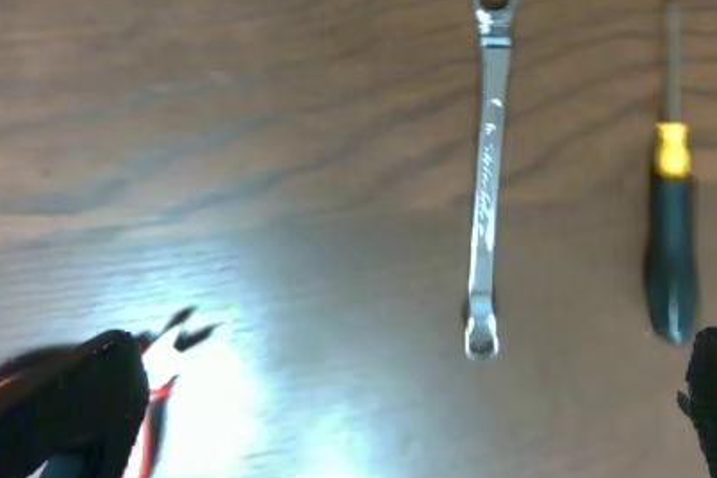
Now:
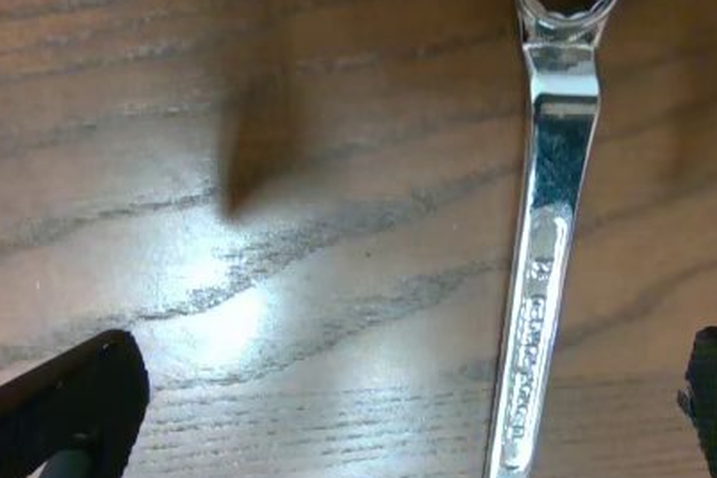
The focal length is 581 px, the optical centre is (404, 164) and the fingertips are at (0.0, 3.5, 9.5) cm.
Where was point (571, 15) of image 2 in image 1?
[498, 10]
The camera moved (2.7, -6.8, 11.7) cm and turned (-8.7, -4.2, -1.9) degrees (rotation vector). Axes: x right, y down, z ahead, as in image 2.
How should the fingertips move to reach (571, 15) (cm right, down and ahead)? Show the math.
Same point in image 1: (498, 10)
Lens distortion: small
With the camera's turn undone = (498, 10) rotated by (8.7, 4.2, 1.9) degrees = (556, -88)
Disparity in y = -88 - 15 = -103 px
Pixels from centre = -88 - 164 = -252 px
Depth = (focal length * move down - pixels from centre * move ahead) / disparity = (581 * (-6.8) - (-252) * 11.7) / (-103) = (-3950.8 - (-2948.4)) / (-103) = -1002.4 / (-103) = 9.7 cm
Right of the camera = (x - centre x) * depth / focal length = (571 - 404) * 9.7 / 581 = 2.8 cm
Down from the camera = (y - centre y) * depth / focal length = (15 - 164) * 9.7 / 581 = -2.5 cm
From the fingertips = (right, down, depth) - fingertips = (2.8, -2.5, 9.7) - (0.0, 3.5, 9.5) = (2.8, -6.0, 0.2) cm
Would the fingertips close on that exact spot? no
